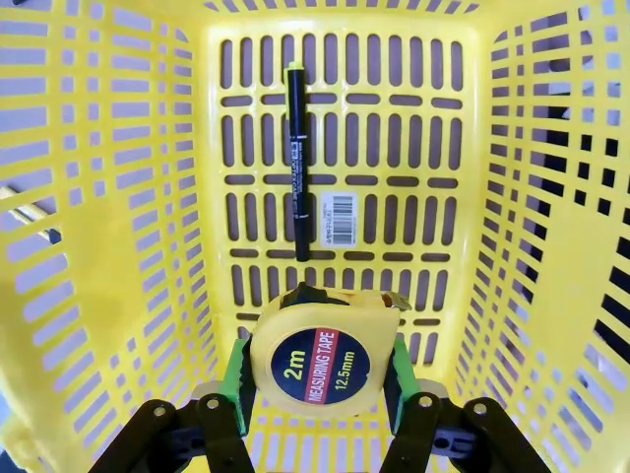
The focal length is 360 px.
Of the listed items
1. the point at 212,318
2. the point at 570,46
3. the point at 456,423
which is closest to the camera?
the point at 456,423

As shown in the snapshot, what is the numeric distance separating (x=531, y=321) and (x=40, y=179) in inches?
15.47

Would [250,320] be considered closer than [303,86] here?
No

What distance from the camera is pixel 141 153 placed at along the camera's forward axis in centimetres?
16.8

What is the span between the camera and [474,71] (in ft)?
0.656

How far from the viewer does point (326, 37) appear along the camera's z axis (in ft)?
0.673

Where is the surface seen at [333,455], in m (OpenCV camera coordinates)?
(0.013, 0.147, 0.219)

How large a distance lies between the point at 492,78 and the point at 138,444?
0.251 meters

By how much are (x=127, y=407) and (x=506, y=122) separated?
10.46 inches

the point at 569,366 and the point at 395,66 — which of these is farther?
the point at 395,66

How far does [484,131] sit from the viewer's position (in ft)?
0.681

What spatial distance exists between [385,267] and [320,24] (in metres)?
0.173

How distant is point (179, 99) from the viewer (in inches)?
7.69

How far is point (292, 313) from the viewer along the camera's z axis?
118 millimetres

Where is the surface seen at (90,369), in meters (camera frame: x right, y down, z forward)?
(-0.103, 0.057, 0.134)

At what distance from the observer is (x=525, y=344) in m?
0.167

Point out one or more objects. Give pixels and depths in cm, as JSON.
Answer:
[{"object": "basket floor", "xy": [380, 181], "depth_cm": 23.1}, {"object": "slim black pen", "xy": [296, 157], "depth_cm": 21.8}, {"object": "round yellow-and-black tape measure", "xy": [325, 356], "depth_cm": 12.3}]

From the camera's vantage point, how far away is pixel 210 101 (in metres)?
0.222
